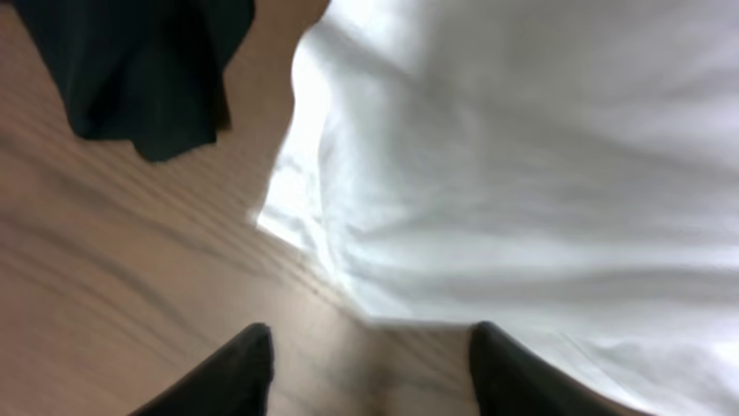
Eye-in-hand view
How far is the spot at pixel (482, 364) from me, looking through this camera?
around 9 cm
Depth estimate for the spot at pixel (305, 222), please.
around 20 cm
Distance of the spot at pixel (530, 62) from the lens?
around 17 cm
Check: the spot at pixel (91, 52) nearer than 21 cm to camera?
yep
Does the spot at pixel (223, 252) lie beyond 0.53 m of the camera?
nope
